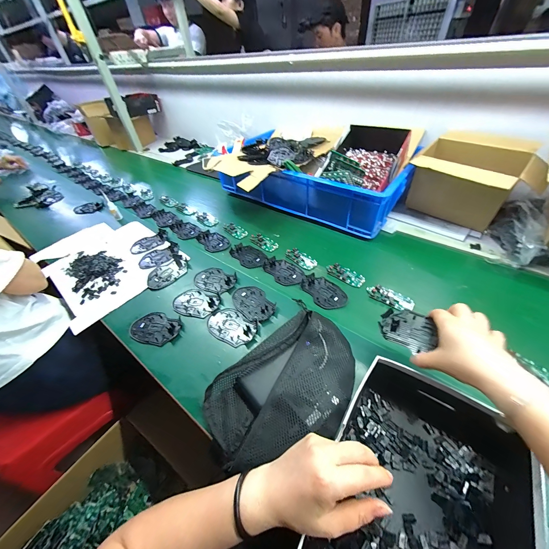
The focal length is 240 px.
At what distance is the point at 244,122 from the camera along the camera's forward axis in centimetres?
92.5

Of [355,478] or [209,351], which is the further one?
[209,351]

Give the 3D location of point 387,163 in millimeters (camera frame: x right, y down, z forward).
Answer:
(343, -336, 728)

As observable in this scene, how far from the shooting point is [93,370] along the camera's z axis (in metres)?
0.64

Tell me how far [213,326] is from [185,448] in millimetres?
376

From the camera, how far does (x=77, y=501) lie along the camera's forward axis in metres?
0.64

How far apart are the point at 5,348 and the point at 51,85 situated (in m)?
2.16

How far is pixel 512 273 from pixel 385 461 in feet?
1.83

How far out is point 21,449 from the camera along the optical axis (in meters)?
0.58

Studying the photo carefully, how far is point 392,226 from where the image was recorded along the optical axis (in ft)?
2.39

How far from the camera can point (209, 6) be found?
1.37m

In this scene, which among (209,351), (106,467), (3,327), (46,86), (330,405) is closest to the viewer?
(330,405)

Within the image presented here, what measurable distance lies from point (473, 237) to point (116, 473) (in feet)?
4.07

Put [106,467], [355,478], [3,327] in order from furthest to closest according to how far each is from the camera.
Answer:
[106,467], [3,327], [355,478]

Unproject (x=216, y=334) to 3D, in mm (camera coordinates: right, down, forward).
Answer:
(-122, 127, 508)

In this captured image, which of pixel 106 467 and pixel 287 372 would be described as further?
pixel 106 467

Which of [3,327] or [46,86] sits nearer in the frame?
[3,327]

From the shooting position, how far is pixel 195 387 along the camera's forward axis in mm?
443

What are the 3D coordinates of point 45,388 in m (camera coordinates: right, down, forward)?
(-0.548, 0.273, 0.575)

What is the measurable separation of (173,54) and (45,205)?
3.641ft

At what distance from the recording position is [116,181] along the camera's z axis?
1.09 metres

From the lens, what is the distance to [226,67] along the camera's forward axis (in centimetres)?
118.5

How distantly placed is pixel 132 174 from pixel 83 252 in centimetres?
97.2
